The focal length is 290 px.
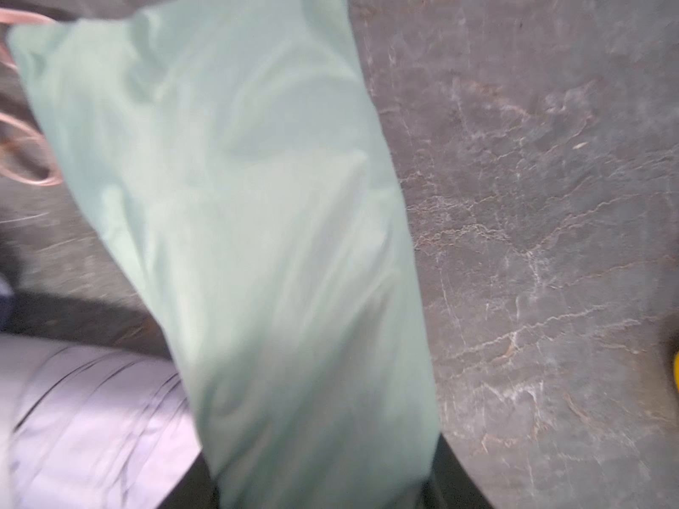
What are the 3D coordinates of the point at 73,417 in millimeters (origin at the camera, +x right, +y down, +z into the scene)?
(-113, 64, 114)

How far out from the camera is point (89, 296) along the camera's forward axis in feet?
0.464

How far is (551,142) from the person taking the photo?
173 millimetres

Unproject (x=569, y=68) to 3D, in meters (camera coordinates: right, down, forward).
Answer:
(0.132, -0.101, 0.172)

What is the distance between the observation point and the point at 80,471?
0.119 meters

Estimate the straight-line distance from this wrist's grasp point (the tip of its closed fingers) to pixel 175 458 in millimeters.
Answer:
81

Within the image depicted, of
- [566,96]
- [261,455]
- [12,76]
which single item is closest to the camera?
[261,455]

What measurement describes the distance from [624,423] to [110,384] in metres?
0.280

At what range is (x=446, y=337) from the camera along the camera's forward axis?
0.169 m

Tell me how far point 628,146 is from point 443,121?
0.113 m

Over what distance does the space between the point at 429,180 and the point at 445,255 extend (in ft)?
0.135

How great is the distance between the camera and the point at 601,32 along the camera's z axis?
0.174m

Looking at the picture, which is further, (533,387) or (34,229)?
(533,387)

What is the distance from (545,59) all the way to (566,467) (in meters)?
0.224

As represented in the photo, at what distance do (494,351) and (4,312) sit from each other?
26.5cm

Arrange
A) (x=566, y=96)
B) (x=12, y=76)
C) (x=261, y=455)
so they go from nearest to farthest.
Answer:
(x=261, y=455) < (x=12, y=76) < (x=566, y=96)

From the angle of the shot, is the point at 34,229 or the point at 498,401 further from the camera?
the point at 498,401

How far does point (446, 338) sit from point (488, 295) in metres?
0.034

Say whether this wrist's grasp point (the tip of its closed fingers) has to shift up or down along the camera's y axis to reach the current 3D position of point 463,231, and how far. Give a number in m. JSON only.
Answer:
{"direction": "up", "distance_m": 0.061}

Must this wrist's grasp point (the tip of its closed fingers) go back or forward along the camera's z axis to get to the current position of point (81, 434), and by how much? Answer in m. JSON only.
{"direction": "forward", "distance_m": 0.019}

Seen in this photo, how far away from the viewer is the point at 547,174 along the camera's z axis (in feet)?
0.568

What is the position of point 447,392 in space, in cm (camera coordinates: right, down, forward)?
(6.1, 7.4, 17.1)

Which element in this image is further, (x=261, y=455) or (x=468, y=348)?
(x=468, y=348)

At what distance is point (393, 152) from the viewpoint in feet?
0.527

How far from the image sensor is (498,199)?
0.557ft

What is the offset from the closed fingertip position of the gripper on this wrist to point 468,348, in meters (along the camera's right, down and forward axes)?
(0.080, 0.002, 0.075)

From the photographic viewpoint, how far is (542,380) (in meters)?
0.178
